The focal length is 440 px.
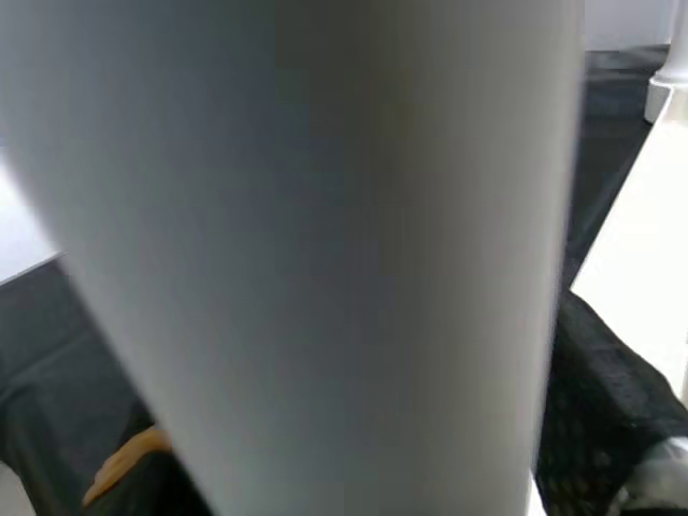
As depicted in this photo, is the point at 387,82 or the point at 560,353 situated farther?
the point at 560,353

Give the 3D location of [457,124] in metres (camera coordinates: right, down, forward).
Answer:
(0.013, -0.014, 0.047)

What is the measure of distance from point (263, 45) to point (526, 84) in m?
0.03

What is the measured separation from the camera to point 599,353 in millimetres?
63

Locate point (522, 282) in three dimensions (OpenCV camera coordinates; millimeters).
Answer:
(25, 4, 59)

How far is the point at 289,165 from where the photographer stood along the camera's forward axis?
4.7 centimetres

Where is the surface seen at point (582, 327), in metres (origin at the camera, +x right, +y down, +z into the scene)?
(0.037, 0.012, 0.065)

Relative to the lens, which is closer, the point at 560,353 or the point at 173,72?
the point at 173,72

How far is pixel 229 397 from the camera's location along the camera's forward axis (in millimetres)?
60

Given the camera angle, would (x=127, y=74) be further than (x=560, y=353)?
No

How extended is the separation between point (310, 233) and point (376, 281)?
0.01 m

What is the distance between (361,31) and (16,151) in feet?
0.14

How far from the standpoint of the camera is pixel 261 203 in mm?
49

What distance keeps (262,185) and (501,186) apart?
0.03 m

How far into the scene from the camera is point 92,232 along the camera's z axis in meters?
0.06

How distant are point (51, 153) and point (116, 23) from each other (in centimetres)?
1.8

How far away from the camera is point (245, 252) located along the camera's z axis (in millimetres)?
51

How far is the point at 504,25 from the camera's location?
0.148ft

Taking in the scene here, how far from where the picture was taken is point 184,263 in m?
0.05

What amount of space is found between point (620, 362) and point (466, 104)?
0.146 ft

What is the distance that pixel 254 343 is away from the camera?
5.6cm
